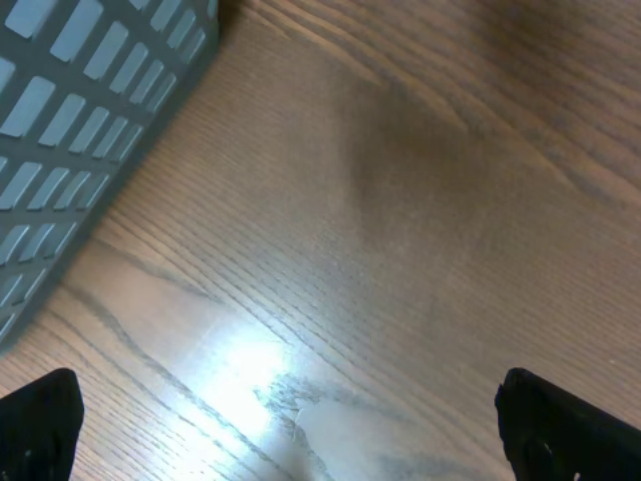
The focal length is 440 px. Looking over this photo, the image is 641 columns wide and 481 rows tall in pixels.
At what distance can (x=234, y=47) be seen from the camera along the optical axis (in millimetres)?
300

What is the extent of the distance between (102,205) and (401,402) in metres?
0.243

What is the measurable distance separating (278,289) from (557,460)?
23.2cm

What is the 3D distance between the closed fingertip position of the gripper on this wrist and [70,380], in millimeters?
47

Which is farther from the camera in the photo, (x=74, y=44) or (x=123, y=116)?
(x=123, y=116)

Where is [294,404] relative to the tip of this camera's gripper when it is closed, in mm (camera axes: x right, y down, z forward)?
(-9, 78, 201)

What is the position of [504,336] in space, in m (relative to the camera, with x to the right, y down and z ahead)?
(0.117, 0.061, 0.287)

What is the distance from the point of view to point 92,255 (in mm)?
306

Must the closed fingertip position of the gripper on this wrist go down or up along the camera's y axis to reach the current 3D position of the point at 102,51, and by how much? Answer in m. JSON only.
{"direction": "up", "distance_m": 0.115}

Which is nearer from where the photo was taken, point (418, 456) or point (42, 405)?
point (42, 405)

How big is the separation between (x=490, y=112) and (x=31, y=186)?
26.9cm

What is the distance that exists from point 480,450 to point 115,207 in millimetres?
299

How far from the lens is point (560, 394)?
0.268 feet

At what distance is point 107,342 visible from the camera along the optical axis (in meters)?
0.305

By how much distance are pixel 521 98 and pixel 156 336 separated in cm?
29.3

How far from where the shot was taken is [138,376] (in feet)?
0.994

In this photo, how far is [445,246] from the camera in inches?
11.40

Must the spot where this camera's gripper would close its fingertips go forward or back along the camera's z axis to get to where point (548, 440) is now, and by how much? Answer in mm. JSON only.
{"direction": "back", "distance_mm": 17}

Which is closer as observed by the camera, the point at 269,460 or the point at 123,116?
the point at 123,116

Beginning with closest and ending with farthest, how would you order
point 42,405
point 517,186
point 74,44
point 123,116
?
point 42,405 < point 74,44 < point 123,116 < point 517,186

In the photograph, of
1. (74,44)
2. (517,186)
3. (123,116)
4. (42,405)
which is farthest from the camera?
(517,186)

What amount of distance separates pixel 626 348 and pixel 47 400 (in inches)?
12.48

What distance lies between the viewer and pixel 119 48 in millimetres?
187

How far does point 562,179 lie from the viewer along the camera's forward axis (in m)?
0.285

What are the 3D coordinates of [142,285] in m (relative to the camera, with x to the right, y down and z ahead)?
(-0.129, 0.032, 0.303)

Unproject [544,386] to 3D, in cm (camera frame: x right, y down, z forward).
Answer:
(4.2, 2.8, 8.5)

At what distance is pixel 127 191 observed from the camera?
30.4 centimetres
